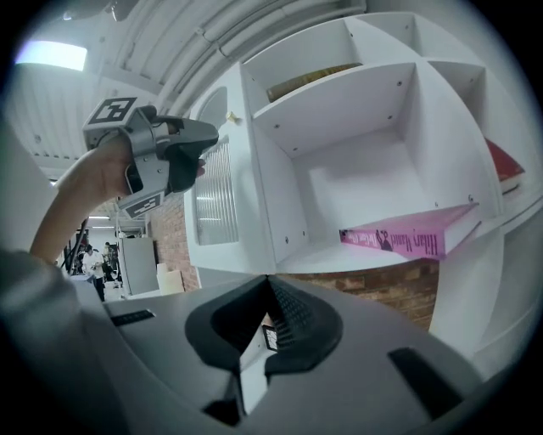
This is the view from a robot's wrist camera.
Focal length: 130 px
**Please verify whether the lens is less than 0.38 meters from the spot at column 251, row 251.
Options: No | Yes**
Yes

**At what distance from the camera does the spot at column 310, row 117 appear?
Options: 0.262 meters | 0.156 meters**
0.262 meters

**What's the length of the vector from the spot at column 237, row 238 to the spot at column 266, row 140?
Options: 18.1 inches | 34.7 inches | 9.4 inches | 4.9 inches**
9.4 inches

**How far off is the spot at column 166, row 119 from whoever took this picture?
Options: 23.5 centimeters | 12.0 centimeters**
12.0 centimeters

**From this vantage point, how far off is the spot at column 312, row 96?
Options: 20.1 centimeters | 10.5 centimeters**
20.1 centimeters

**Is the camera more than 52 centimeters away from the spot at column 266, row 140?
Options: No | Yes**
No

